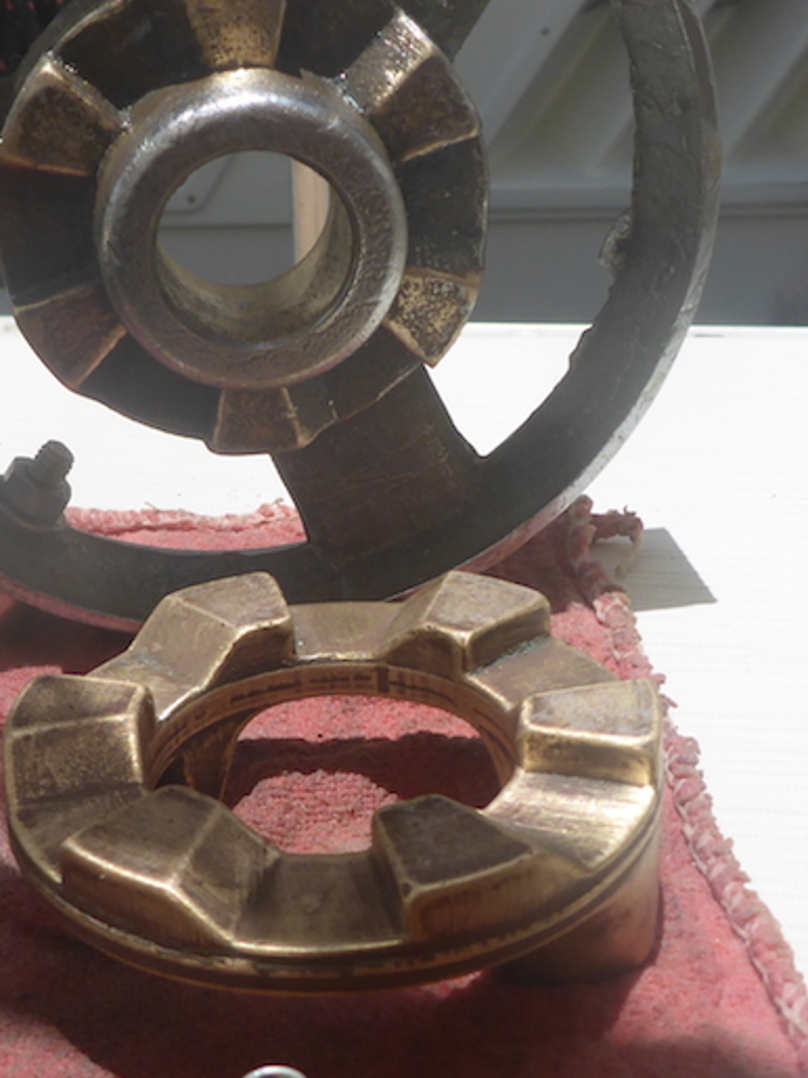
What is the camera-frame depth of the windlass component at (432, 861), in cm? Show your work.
Edge pixels: (4, 781), (665, 785)
Actual span parallel to the image plane ≈ 9.0 cm
Span in the image = √((665 − 4)² + (785 − 781)²) = 661 px
Focal length ≈ 1800 px
Distance = focal length × actual span ÷ span in the image = 1800 × 9.0 ÷ 661 = 24.5 cm
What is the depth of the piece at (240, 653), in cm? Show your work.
Edge pixels: (3, 781), (662, 781)
Actual span parallel to the image plane ≈ 9.0 cm
Span in the image = 662 − 3 = 659 px
Distance = focal length × actual span ÷ span in the image = 1800 × 9.0 ÷ 659 = 24.6 cm
